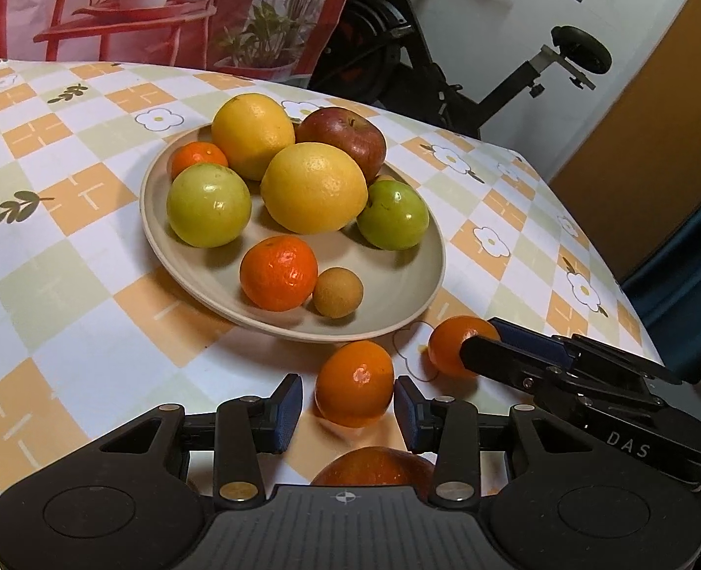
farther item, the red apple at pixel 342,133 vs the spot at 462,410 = red apple at pixel 342,133
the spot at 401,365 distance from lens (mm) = 205
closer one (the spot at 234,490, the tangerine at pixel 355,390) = spot at 234,490
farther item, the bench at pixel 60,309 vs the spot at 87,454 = bench at pixel 60,309
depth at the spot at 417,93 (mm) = 1117
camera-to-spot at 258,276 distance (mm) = 167
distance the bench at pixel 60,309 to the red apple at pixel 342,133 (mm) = 200
